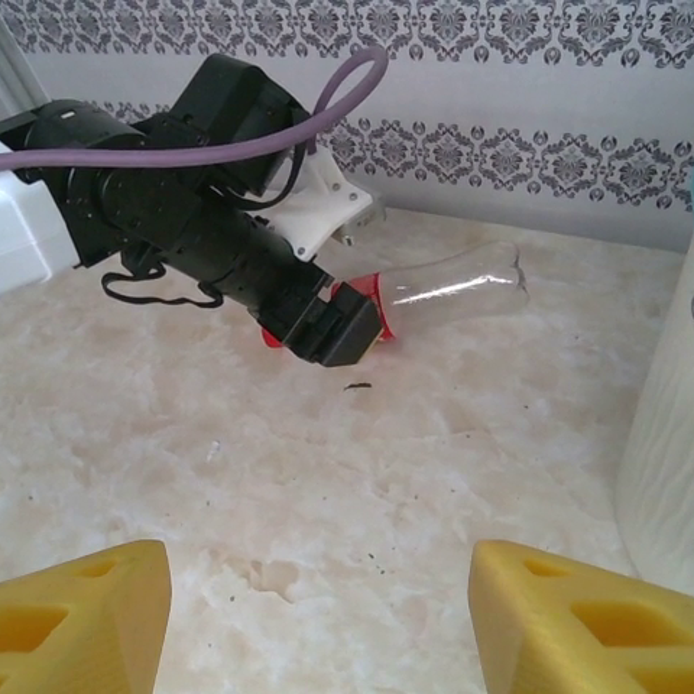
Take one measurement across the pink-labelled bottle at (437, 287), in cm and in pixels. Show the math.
Physical size ≈ 5.6 cm
Endpoints: (431, 262), (445, 321)
Size in pixels = √((445 − 431)² + (321 − 262)²) = 61 px
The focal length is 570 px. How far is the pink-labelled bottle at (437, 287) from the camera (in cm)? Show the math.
Depth = focal length × physical size / size in pixels = 570 × 5.6 / 61 = 52.3 cm
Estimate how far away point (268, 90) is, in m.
0.323
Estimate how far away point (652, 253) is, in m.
0.551
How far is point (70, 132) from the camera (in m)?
0.272
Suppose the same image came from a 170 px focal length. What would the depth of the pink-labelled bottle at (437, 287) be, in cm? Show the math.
Depth = focal length × physical size / size in pixels = 170 × 5.6 / 61 = 15.6 cm
